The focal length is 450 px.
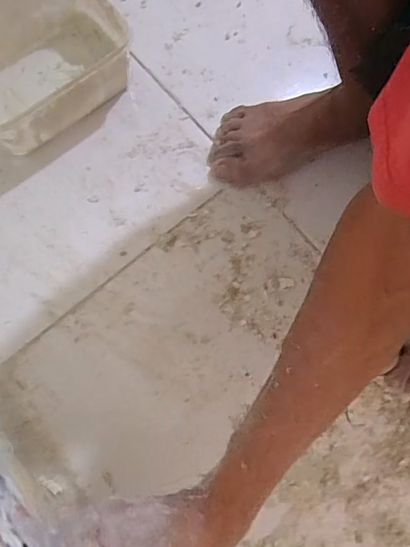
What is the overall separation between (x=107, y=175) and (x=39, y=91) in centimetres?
13.5

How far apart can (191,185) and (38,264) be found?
0.652 ft

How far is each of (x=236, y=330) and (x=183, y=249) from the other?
0.345 ft

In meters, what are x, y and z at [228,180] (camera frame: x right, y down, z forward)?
(0.027, -0.110, 0.518)

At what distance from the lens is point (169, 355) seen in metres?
0.49

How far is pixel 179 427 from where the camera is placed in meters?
0.48

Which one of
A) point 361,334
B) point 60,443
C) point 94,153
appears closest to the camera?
point 361,334

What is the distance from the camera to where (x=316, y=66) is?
0.56m

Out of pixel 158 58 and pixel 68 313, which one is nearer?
pixel 68 313

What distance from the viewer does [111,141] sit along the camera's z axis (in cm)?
52.0

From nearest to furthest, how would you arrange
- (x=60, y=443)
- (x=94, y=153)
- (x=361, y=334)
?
(x=361, y=334) < (x=60, y=443) < (x=94, y=153)

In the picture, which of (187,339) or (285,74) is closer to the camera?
(187,339)

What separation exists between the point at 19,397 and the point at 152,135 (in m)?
0.33

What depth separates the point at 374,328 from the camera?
300 millimetres

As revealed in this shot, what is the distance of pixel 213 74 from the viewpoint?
0.55 m

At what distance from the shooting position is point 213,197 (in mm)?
520

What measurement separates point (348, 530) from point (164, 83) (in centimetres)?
52.5

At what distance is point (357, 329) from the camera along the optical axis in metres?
0.30

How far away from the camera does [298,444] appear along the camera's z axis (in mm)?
314

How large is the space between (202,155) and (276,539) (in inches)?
15.83

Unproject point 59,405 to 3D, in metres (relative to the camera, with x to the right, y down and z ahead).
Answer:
(-0.152, 0.135, 0.467)

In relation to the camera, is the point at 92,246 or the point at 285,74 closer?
the point at 92,246

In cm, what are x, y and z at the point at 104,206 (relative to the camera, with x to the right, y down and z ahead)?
(-11.8, -7.9, 50.7)
